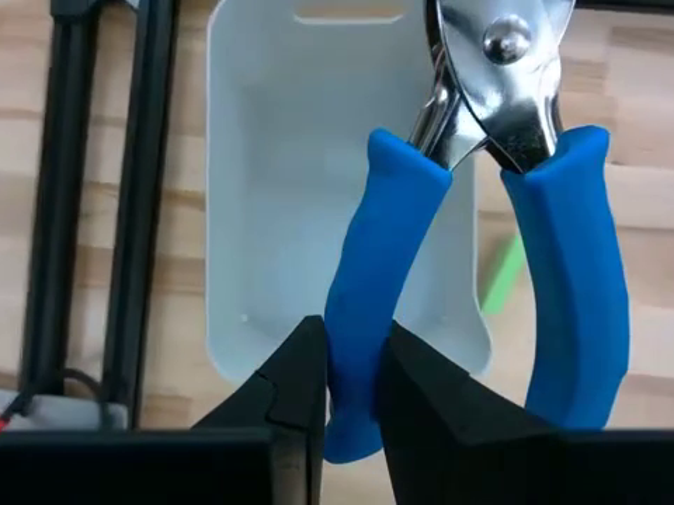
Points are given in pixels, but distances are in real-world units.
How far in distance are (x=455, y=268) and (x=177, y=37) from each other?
0.234m

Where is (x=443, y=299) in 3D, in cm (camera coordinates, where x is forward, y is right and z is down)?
(28.7, 6.5, 2.9)

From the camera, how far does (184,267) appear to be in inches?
11.59

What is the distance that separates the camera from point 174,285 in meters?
0.294

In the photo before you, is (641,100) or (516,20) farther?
(641,100)

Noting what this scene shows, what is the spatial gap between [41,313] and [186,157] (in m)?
0.134

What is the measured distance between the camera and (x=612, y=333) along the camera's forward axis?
0.093m

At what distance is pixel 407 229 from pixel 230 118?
0.194 m

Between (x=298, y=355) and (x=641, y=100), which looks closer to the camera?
(x=298, y=355)

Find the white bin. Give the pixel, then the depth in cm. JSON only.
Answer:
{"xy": [275, 211], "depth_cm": 29.1}

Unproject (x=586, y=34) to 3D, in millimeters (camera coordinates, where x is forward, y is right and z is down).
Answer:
(298, 157, -138)

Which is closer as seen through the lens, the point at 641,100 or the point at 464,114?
the point at 464,114

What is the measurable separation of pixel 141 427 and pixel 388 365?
0.268 metres

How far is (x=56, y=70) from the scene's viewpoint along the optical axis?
275mm

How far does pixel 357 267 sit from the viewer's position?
0.089 m

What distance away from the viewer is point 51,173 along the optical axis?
27.5cm

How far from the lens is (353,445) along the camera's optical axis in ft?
0.325

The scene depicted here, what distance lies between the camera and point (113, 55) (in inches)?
11.52
